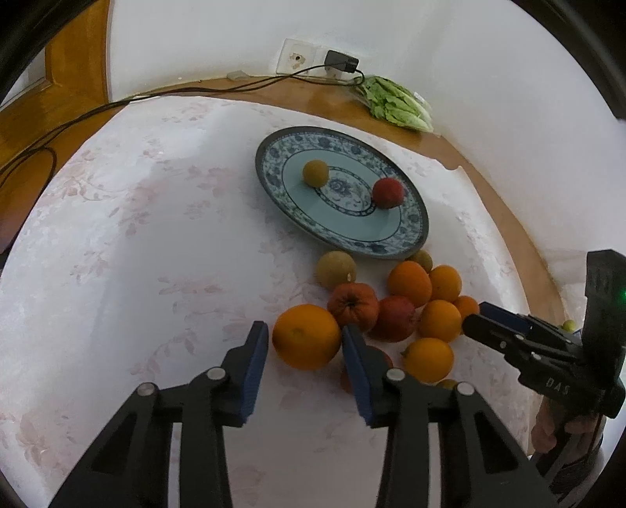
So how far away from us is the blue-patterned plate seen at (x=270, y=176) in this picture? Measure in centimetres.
18.7 cm.
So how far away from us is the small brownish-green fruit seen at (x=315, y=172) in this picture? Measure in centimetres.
19.0 cm.
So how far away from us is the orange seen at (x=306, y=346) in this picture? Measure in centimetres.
10.6 cm.
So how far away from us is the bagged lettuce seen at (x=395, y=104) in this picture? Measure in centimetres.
38.7 cm.
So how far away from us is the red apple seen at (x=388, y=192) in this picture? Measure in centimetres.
20.3 cm.
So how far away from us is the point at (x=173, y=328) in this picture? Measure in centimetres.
12.0 cm.
